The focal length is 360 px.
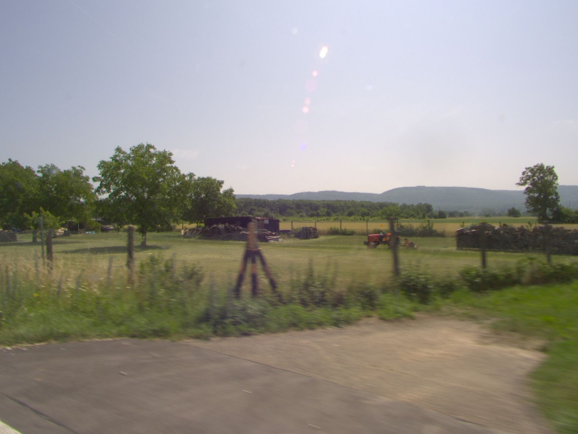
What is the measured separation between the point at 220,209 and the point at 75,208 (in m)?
17.1

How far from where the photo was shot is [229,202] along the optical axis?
1849 inches

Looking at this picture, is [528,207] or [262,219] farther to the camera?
[528,207]

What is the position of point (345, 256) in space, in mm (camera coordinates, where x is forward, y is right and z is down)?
(22081, 3477, 2325)

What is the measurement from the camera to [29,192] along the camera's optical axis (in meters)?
38.5

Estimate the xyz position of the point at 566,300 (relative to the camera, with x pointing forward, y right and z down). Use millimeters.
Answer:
(9518, 7194, 2079)

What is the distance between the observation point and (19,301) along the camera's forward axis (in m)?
5.87

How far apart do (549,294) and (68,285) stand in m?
12.0

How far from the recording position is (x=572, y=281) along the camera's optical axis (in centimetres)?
1204

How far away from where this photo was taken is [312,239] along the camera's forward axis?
124ft

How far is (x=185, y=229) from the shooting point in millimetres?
59633

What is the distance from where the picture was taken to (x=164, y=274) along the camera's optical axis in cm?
726

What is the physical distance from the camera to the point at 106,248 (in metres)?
28.6

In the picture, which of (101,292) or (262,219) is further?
(262,219)

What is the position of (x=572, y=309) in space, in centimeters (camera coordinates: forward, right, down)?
(808, 623, 196)

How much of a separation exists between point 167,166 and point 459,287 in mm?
26436

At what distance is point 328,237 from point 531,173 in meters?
56.8

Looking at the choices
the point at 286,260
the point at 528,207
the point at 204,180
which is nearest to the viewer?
the point at 286,260

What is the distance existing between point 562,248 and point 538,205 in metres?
62.5

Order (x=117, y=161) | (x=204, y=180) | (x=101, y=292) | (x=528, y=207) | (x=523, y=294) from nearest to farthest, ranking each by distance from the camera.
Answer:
(x=101, y=292) → (x=523, y=294) → (x=117, y=161) → (x=204, y=180) → (x=528, y=207)

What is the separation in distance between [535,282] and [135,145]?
30462mm

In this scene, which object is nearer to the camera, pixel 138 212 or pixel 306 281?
pixel 306 281

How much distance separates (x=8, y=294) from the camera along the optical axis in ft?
18.9
